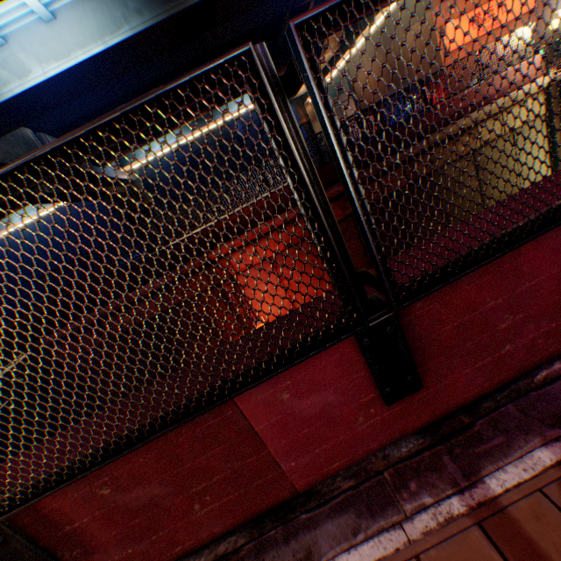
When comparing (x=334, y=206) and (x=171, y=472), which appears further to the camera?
(x=334, y=206)

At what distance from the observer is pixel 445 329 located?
1.65m

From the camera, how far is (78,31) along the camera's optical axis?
9359mm

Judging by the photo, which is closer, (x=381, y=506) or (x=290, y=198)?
(x=290, y=198)

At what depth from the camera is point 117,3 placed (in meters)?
9.31

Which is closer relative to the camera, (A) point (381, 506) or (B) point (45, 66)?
(A) point (381, 506)

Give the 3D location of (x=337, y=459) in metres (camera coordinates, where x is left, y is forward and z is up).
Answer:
(-0.37, 1.81, -1.16)

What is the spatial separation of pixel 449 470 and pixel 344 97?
48.7 m

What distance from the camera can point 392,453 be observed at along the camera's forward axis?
180cm

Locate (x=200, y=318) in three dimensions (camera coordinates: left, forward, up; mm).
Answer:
(3581, 12523, -1702)

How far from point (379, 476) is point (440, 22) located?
1018 inches

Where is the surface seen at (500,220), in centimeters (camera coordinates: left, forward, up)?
(-138, 176, 38)

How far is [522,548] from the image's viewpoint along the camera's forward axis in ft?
4.11

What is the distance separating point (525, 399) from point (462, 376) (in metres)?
0.38

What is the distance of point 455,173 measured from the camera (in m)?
12.5

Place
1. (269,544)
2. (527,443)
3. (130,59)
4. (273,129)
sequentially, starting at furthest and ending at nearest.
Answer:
(130,59) → (269,544) → (527,443) → (273,129)

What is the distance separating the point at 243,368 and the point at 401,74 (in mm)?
28681

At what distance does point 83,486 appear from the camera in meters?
1.55

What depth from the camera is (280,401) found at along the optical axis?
160 centimetres

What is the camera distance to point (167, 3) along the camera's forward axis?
31.2 feet

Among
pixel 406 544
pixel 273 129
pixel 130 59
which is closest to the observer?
pixel 273 129

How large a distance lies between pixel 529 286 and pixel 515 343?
0.38m

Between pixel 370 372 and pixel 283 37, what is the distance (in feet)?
79.8
